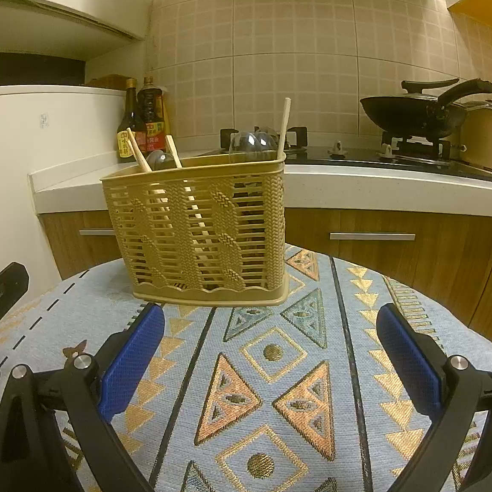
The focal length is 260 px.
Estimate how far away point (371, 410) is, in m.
0.143
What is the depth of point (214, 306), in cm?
26.0
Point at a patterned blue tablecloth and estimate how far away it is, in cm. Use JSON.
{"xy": [273, 363], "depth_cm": 19.3}
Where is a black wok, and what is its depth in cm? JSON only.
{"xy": [414, 113], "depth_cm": 48.8}
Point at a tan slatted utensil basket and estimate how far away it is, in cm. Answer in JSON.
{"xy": [200, 231], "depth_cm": 22.8}
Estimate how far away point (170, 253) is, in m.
0.241
